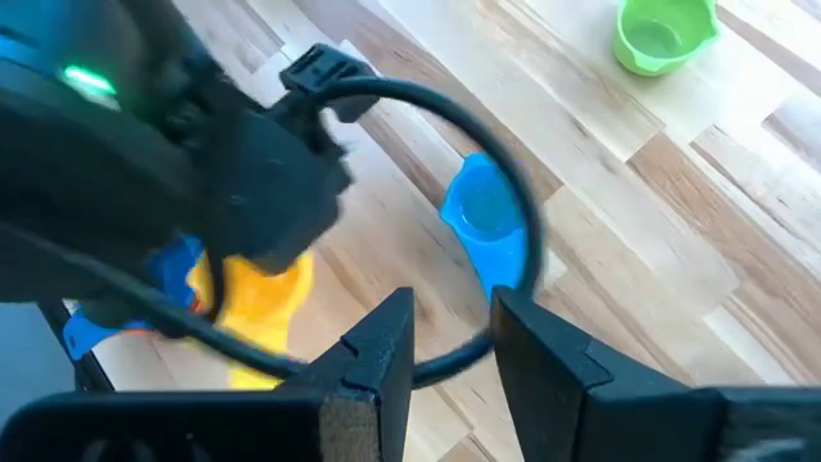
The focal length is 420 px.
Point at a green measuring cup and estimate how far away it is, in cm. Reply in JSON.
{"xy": [665, 27], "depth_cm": 32.8}
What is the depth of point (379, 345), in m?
0.071
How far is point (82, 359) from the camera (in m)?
0.369
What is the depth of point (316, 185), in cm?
16.2
